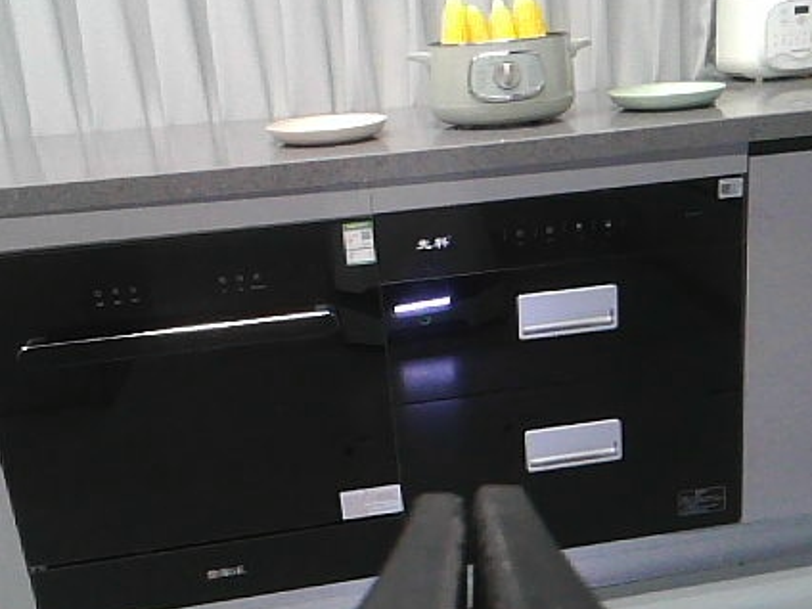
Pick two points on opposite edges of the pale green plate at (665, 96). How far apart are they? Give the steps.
Physical size ≈ 18.0 cm
Edges: (612, 100), (722, 93)
Size in pixels = √((722 - 612)² + (100 - 93)²) = 110 px
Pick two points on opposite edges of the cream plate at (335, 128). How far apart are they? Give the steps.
Physical size ≈ 17.5 cm
Edges: (273, 134), (385, 125)
Size in pixels = √((385 - 273)² + (134 - 125)²) = 112 px
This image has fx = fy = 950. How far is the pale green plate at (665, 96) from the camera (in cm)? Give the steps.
Distance from the camera = focal length · physical size / size in pixels = 950 · 18.0 / 110 = 155.5 cm
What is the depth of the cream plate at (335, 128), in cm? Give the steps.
Distance from the camera = focal length · physical size / size in pixels = 950 · 17.5 / 112 = 148.4 cm
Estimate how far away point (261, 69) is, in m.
1.92
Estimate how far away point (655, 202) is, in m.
1.46
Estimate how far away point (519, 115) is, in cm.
148.8
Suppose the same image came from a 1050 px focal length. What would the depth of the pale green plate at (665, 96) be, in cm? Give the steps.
Distance from the camera = focal length · physical size / size in pixels = 1050 · 18.0 / 110 = 171.8 cm
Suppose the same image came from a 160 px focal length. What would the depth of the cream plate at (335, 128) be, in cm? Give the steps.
Distance from the camera = focal length · physical size / size in pixels = 160 · 17.5 / 112 = 25.0 cm
